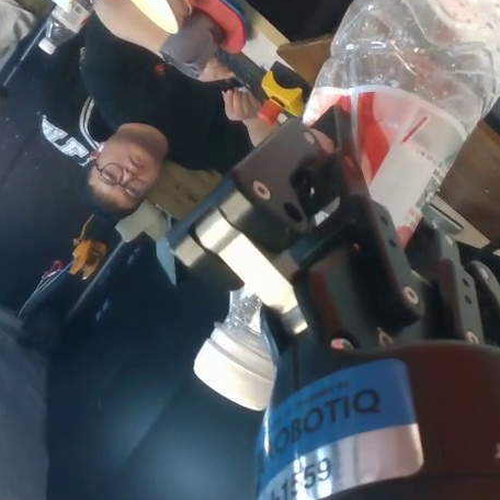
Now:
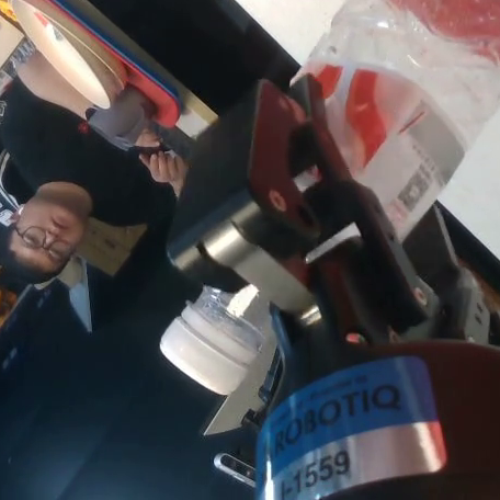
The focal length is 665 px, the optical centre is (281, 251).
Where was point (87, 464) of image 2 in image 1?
[169, 406]
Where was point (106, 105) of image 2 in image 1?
[175, 30]
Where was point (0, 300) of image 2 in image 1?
[90, 250]
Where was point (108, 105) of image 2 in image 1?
[176, 30]
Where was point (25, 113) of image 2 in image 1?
[104, 53]
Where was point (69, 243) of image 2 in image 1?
[145, 183]
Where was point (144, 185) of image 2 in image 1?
[219, 128]
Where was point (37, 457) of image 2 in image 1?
[124, 400]
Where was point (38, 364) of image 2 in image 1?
[127, 315]
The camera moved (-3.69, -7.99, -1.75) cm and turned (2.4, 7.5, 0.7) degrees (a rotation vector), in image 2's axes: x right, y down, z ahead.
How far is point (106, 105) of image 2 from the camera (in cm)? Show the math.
Same point in image 1: (175, 30)
Lens distortion: small
Corrected for the turn = (175, 30) rotated by (-2.4, -7.5, -0.7) degrees = (83, 56)
Disparity in y = 56 - 105 = -49 px
Pixels from centre = 56 - 251 = -195 px
Depth = (focal length × move down - pixels from centre × move ahead) / disparity = (665 × (-7.99) - (-195) × (-1.75)) / (-49) = (-5313.35 - 341.25) / (-49) = -5654.6 / (-49) = 115.4 cm
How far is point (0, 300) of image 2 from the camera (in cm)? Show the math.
Same point in image 1: (90, 250)
Lens distortion: small
Corrected for the turn = (90, 250) rotated by (-2.4, -7.5, -0.7) degrees = (-9, 282)
Disparity in y = 282 - 300 = -18 px
Pixels from centre = 282 - 251 = 31 px
Depth = (focal length × move down - pixels from centre × move ahead) / disparity = (665 × (-7.99) - 31 × (-1.75)) / (-18) = (-5313.35 - (-54.25)) / (-18) = -5259.1 / (-18) = 292.2 cm
